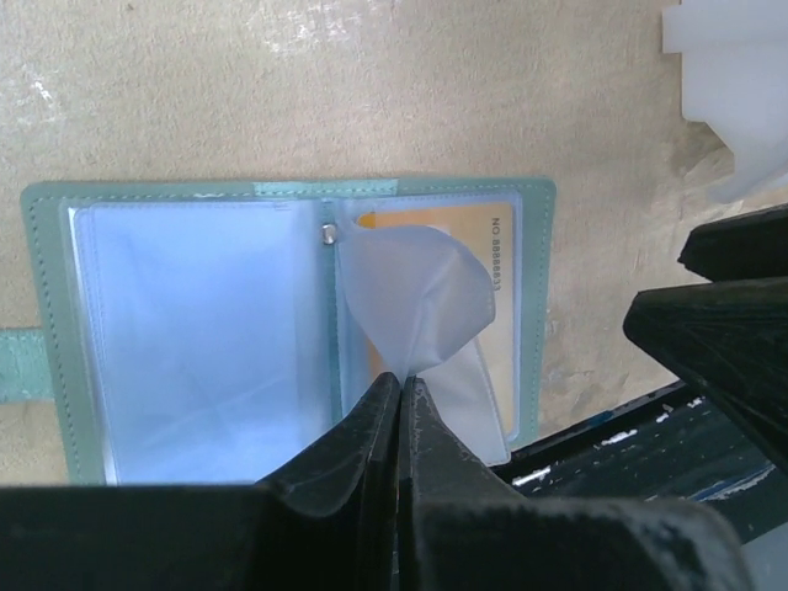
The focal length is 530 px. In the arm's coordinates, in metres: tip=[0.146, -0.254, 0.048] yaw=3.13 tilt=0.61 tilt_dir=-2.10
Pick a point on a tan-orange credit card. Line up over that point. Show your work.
Tan-orange credit card: pixel (478, 224)
Where the gripper would land: (373, 344)
Error right in the image ≈ 0.040 m
Error up in the image ≈ 0.037 m
Image right, in the arm's axes = (cos(yaw), sin(yaw)) = (cos(3.13), sin(3.13)) = (-1.000, 0.012)
Image up, in the arm's axes = (-sin(yaw), cos(yaw)) = (-0.012, -1.000)
Move = error right * image right + error up * image up = 0.040 * (-1.000, 0.012) + 0.037 * (-0.012, -1.000) = (-0.040, -0.037) m
Target = tip + move = (0.146, -0.254) + (-0.040, -0.037) = (0.106, -0.291) m
Length of the move = sqrt((-0.040)^2 + (-0.037)^2) = 0.054 m
Lined up to begin with (within 0.02 m)? 0.054 >= 0.02, so no
